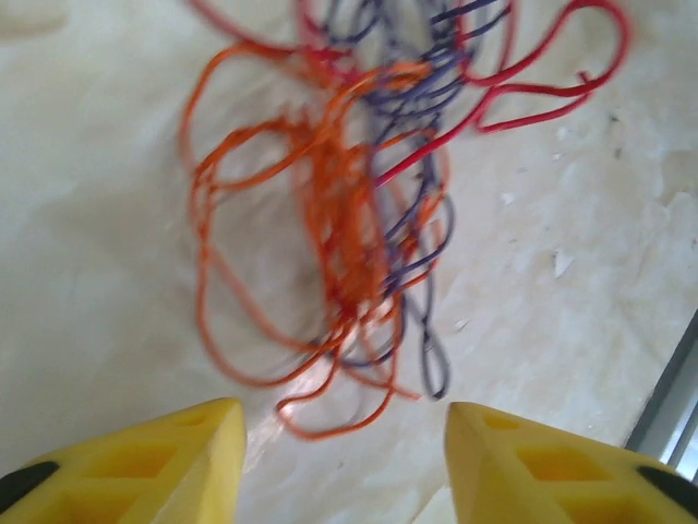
is the surface at x=333, y=236 more distant from the lens than the surface at x=432, y=484

no

camera to the surface at x=666, y=405 longer than camera to the surface at x=378, y=498?

yes

Where along the depth axis is the surface at x=366, y=288, counting from the camera?

5.2 inches

I want to know how far the surface at x=351, y=105 is from the camera.

5.5 inches

